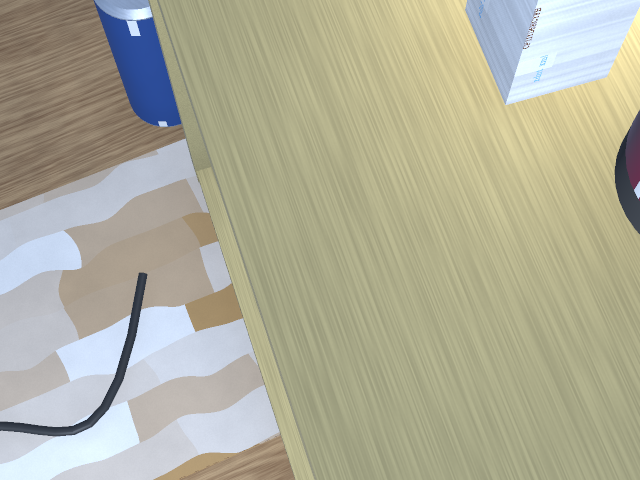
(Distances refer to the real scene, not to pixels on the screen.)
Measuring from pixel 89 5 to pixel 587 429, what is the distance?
0.53 meters

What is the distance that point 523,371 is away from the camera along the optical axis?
34.0 centimetres

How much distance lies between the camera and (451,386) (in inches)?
13.32

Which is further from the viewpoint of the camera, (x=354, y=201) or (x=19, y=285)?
(x=19, y=285)

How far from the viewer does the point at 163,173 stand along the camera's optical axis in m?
0.69

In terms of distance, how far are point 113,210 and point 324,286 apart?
361 mm

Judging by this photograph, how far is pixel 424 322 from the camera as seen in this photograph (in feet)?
1.14

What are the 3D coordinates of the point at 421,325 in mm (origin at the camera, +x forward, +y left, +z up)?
(346, -34, -28)

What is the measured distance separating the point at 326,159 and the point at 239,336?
299 millimetres

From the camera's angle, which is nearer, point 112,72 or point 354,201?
point 354,201

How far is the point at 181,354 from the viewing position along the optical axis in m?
0.65

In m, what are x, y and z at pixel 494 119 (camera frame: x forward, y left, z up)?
(0.375, -0.063, 0.043)

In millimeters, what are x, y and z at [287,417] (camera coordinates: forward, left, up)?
(614, 19, -104)

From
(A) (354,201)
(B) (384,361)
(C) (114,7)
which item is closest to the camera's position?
(B) (384,361)

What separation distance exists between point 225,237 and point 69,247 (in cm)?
10.4

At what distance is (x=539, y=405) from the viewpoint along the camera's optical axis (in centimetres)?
33.6

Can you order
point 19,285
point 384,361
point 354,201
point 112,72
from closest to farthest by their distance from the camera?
point 384,361, point 354,201, point 19,285, point 112,72

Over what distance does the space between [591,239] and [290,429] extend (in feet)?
0.98

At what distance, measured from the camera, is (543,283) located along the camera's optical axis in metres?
0.35

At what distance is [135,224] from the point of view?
0.68m

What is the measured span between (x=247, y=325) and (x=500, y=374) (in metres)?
0.31

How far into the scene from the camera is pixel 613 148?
37.1 centimetres

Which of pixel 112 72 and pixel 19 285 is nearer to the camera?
pixel 19 285
